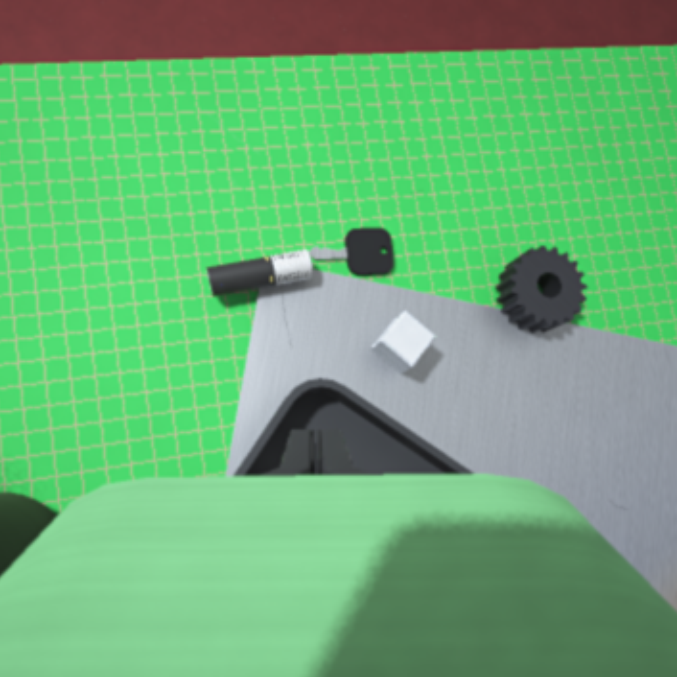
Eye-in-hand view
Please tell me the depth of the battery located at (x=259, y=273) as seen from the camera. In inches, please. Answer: 9.2 inches
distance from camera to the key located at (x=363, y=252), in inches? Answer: 10.3 inches
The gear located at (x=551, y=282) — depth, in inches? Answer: 10.6 inches
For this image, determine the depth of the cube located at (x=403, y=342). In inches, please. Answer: 9.1 inches
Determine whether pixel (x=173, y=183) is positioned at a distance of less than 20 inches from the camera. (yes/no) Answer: yes
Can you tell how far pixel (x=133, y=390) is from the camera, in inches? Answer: 8.8 inches
